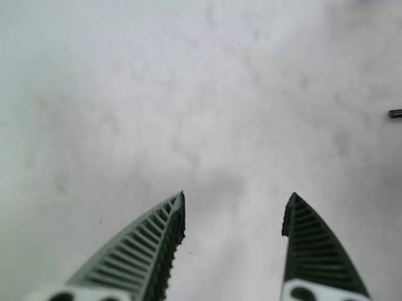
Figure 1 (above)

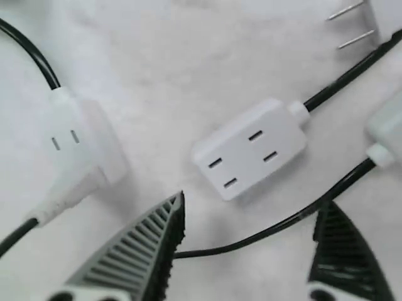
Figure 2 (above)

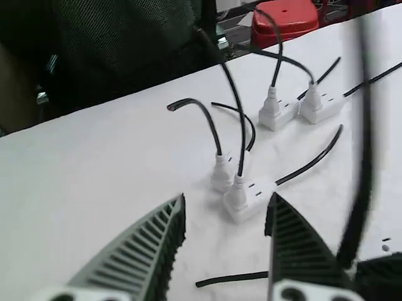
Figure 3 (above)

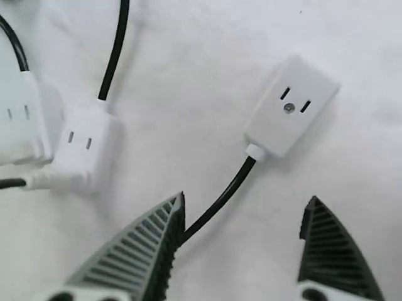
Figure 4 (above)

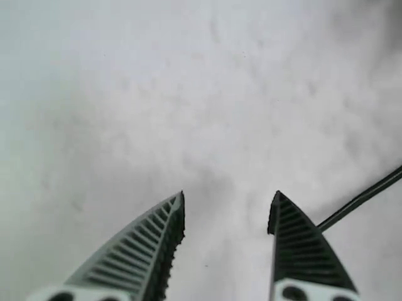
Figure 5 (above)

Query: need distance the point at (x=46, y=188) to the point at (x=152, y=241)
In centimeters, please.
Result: 10.1 centimetres.
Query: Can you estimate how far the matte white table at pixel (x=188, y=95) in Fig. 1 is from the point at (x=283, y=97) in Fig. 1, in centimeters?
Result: 5.0 centimetres.
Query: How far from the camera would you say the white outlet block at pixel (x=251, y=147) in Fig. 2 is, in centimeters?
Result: 12.5 centimetres.
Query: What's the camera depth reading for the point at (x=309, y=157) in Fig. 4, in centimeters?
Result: 15.2 centimetres.
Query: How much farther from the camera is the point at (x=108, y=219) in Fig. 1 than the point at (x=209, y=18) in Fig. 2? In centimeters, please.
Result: 4.1 centimetres.
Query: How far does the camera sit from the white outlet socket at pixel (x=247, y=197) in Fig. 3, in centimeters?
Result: 26.4 centimetres.
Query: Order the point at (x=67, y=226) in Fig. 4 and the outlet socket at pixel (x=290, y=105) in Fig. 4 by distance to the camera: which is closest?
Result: The outlet socket at pixel (x=290, y=105) in Fig. 4.
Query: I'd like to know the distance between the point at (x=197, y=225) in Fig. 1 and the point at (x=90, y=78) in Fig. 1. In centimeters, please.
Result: 10.2 centimetres.
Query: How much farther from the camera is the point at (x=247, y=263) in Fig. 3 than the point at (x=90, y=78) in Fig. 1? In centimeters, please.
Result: 7.3 centimetres.
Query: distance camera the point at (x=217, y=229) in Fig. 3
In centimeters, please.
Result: 25.7 centimetres.
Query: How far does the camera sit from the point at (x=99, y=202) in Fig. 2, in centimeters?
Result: 15.2 centimetres.
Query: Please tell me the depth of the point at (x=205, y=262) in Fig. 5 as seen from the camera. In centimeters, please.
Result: 15.0 centimetres.
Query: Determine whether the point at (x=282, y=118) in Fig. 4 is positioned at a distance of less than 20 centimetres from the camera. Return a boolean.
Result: True
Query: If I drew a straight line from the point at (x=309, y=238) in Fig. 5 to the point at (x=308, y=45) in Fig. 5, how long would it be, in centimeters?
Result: 9.8 centimetres.
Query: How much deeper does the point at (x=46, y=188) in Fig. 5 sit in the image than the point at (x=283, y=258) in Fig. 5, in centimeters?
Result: 7.8 centimetres.
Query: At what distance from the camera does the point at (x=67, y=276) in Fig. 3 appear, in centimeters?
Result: 25.3 centimetres.
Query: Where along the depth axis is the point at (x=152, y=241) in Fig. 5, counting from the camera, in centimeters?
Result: 9.9 centimetres.
